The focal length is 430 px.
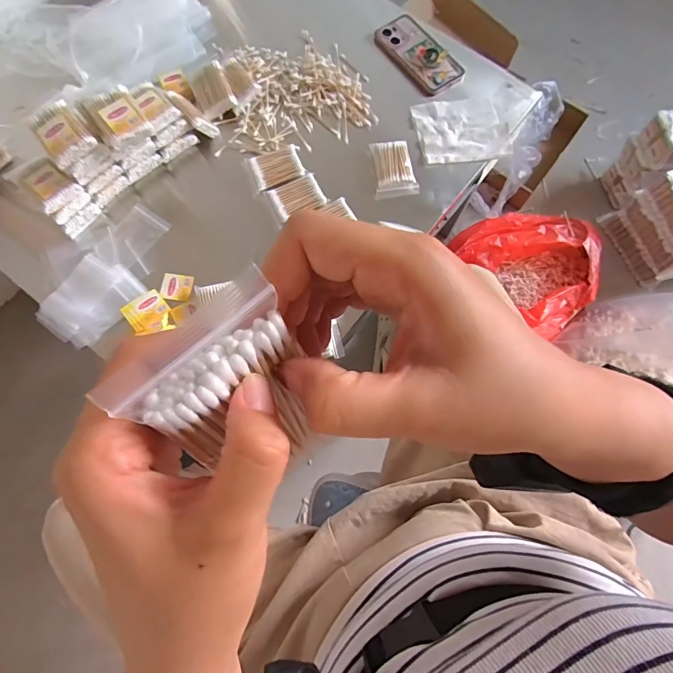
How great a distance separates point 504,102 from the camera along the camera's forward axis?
0.707 metres

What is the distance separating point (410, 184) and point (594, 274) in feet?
1.945

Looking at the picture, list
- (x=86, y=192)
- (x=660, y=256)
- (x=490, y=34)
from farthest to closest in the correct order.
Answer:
(x=490, y=34), (x=660, y=256), (x=86, y=192)

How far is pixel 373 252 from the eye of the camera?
0.468ft

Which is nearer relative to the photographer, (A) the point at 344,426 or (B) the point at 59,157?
(A) the point at 344,426

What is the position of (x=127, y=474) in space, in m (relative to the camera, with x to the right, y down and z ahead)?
(-0.069, 0.045, 0.140)

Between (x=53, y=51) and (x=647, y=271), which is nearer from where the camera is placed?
(x=53, y=51)

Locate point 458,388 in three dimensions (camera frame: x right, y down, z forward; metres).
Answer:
(0.040, 0.017, 0.141)

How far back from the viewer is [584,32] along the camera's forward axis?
1.261 m

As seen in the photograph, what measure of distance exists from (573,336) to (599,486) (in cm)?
91.7

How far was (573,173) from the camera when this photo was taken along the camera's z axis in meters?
1.245

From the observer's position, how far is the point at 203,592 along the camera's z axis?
138 mm

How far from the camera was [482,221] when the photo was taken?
41.41 inches

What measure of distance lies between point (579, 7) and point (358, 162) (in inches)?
44.37

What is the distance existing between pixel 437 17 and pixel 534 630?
1413 mm

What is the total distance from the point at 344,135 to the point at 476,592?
25.08 inches

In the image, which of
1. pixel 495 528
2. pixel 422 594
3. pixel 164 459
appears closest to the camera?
pixel 164 459

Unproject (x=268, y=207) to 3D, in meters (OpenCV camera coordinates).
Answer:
(-0.101, -0.191, 0.635)

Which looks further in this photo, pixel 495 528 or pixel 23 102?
pixel 23 102

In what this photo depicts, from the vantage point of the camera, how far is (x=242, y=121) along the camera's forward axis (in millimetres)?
677

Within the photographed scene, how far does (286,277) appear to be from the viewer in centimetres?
15.0

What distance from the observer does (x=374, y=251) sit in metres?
0.143

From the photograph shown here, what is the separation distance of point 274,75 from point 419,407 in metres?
0.725
